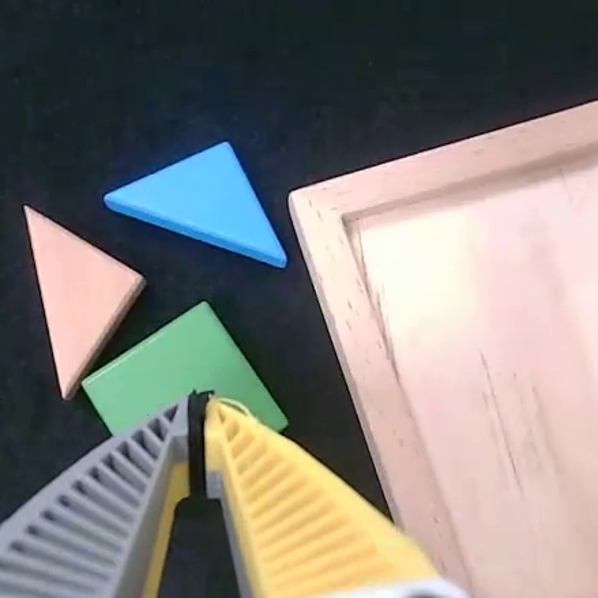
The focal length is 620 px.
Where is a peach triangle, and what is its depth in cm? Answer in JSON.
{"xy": [75, 292], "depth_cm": 14.7}
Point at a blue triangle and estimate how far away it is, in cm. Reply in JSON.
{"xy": [198, 205], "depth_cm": 15.1}
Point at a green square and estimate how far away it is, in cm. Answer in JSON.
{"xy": [179, 372], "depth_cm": 14.3}
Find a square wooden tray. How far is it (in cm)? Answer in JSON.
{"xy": [334, 225], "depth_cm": 15.0}
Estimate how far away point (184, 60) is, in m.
0.164
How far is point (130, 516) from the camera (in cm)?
9.2
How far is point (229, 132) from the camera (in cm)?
16.1
